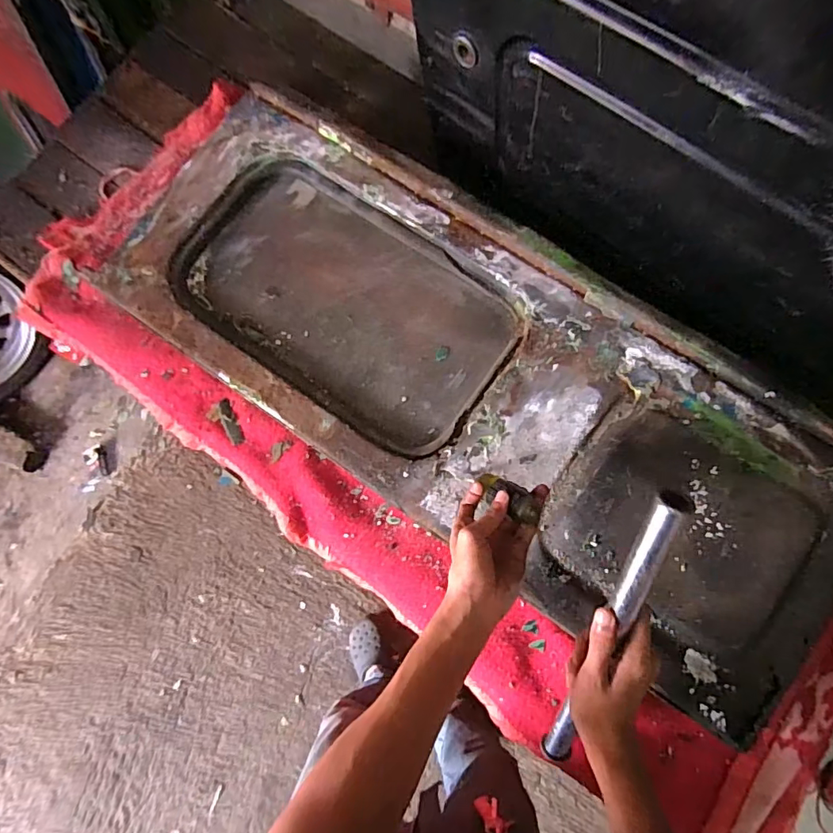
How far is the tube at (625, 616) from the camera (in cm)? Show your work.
Endpoints: (680, 494), (546, 758)
Actual size ≈ 26.1 cm
Apparent size = √((680 - 546)² + (758 - 494)²) = 296 px
Focal length ≈ 510 px
Distance from the camera = focal length · actual size / apparent size = 510 · 26.1 / 296 = 45.0 cm
